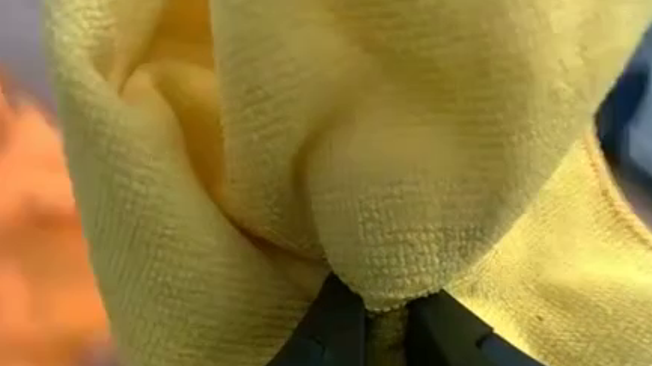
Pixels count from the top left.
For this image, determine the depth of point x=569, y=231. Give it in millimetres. 130 mm
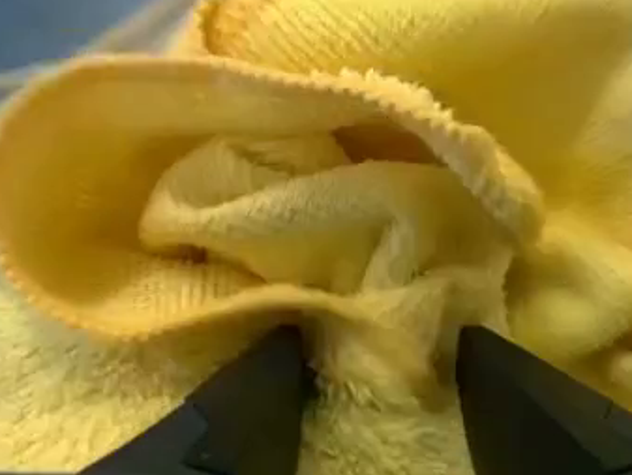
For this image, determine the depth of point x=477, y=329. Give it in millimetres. 100 mm
